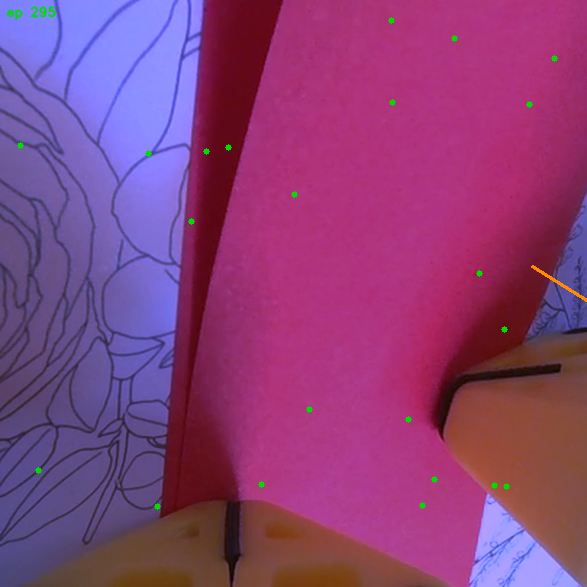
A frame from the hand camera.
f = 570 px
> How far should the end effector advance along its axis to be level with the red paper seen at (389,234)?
About 2.1 centimeters.
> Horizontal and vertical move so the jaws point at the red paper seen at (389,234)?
Approximately 2.6 centimeters to the right and 4.4 centimeters up.
